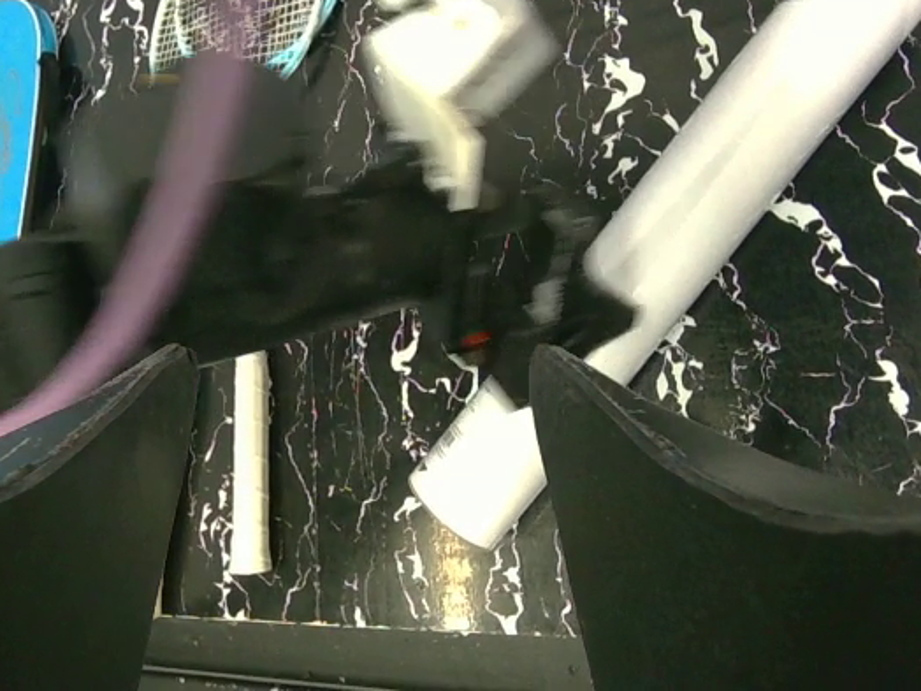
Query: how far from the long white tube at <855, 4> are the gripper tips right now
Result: 35.6 cm.
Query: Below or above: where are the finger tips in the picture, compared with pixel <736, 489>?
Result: Above.
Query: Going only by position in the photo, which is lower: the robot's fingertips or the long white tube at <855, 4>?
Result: The robot's fingertips.
